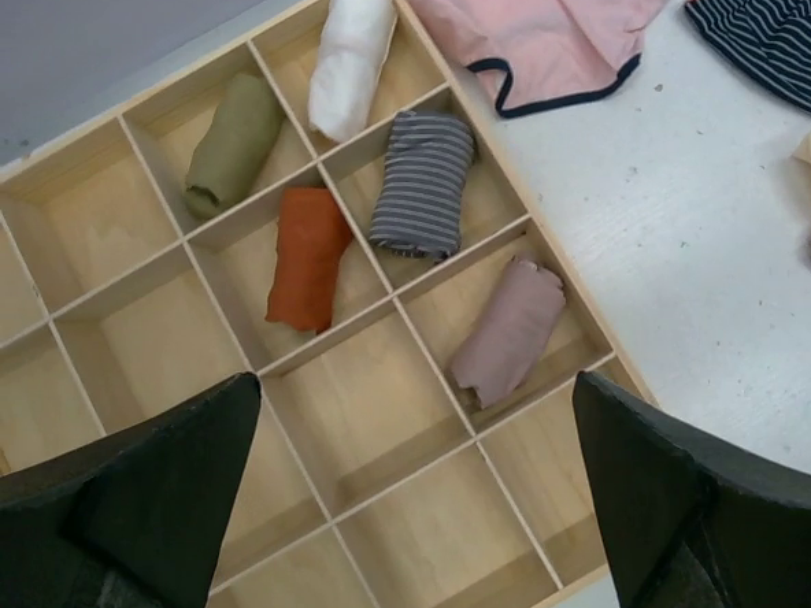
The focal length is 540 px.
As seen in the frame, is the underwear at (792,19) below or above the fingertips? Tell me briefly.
The underwear at (792,19) appears above the fingertips in the frame.
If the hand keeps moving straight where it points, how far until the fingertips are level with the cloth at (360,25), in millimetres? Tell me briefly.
Still 316 millimeters.
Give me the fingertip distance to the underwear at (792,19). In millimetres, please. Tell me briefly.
Something like 442 millimeters.
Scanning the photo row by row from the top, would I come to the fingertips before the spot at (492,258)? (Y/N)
N.
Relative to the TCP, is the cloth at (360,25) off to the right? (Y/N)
N
